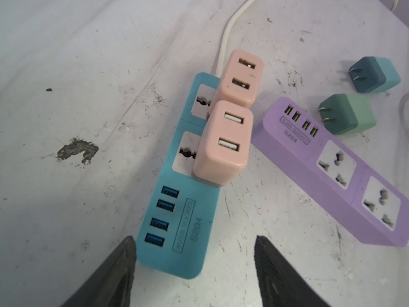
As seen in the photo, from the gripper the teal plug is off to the right.
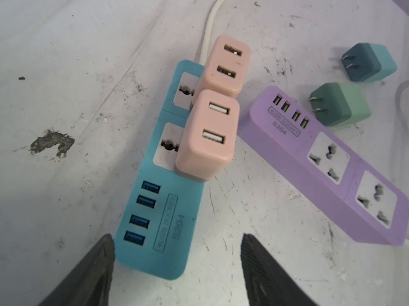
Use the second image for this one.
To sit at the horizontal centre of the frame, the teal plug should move left.
